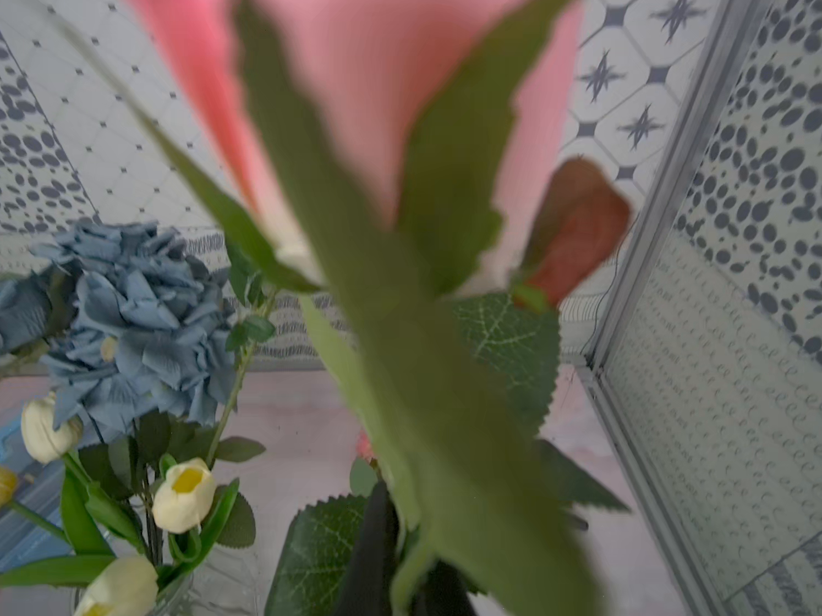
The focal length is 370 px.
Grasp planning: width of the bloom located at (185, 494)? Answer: roughly 1.3 inches
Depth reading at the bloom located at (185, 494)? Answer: roughly 8.3 inches
